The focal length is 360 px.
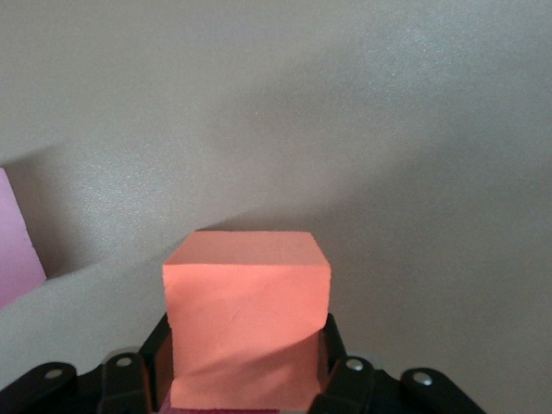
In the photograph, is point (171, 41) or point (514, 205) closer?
point (171, 41)

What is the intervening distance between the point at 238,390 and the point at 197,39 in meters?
0.16

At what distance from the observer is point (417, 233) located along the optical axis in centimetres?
19.5

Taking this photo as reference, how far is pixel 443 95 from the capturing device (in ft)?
0.61

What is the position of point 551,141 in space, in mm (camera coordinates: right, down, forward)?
(147, -35, 191)

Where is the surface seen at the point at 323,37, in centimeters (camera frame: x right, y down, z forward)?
(2.4, -8.5, 17.8)

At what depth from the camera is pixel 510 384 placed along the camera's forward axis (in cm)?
21.1

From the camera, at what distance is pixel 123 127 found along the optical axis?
180 millimetres

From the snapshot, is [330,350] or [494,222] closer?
[330,350]

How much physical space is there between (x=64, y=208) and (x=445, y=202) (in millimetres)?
202

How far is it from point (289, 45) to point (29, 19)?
127 mm

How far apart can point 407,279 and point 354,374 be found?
10.3 centimetres

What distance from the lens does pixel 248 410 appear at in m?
0.15

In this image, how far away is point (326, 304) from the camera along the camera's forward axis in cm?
13.8

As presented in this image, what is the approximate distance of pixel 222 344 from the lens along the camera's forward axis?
139 mm

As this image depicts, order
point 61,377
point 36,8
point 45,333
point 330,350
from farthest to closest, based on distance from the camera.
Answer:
1. point 45,333
2. point 36,8
3. point 330,350
4. point 61,377

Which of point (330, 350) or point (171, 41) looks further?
point (171, 41)

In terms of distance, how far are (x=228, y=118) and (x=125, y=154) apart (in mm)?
56

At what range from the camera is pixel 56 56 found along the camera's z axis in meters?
0.17

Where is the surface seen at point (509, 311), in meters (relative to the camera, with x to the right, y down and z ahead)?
(0.133, 0.060, 0.204)

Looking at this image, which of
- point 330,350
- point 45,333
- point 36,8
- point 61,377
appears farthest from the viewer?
point 45,333

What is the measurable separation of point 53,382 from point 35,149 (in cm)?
12.7

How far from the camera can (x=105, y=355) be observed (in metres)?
0.20
